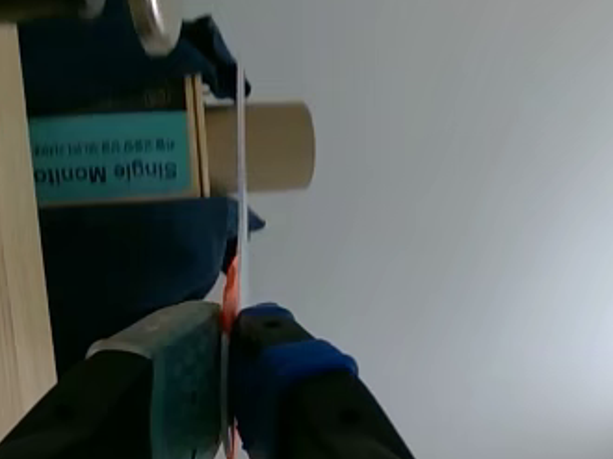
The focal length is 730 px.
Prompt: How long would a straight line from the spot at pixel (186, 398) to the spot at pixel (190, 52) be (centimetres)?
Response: about 51.6 centimetres

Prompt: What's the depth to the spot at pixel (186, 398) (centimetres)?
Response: about 10.9 centimetres

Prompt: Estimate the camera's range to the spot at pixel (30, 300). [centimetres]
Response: about 47.9 centimetres

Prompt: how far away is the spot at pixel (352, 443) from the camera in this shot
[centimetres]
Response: about 8.3 centimetres

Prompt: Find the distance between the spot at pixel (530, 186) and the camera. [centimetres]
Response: about 128.0 centimetres

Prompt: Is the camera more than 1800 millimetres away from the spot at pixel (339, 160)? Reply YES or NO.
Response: NO

